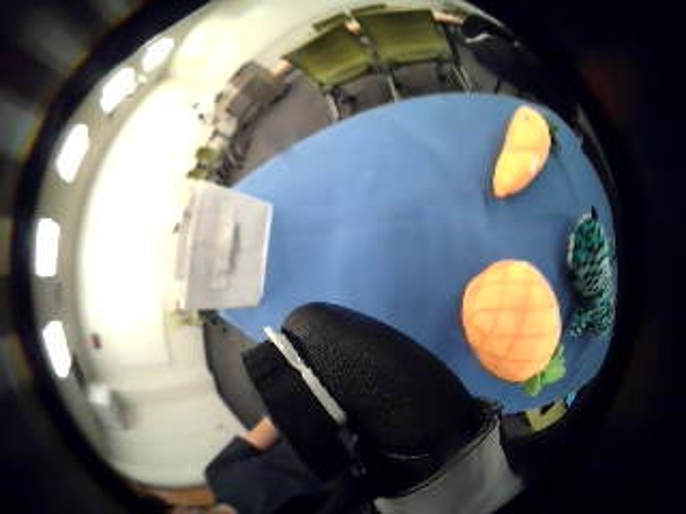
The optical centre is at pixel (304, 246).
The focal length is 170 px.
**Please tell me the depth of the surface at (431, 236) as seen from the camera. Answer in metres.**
0.168 m

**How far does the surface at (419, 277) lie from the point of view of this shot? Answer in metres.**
0.171 m

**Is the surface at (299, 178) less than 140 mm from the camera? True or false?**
false

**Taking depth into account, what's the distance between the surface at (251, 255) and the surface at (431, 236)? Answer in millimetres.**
296 mm

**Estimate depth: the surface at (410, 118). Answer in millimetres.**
193 mm

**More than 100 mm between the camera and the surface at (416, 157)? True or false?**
true

